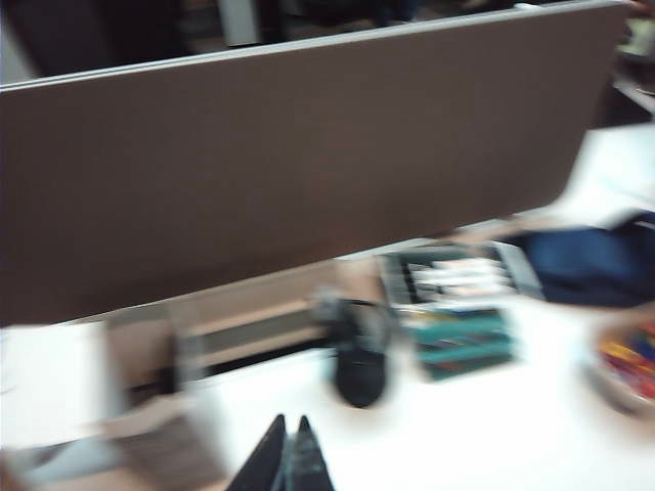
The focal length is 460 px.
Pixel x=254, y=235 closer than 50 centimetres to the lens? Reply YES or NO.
NO.
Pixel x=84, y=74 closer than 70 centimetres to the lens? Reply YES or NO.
YES.
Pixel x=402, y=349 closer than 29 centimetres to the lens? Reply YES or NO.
NO.
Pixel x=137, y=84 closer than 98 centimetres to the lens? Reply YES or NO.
YES.
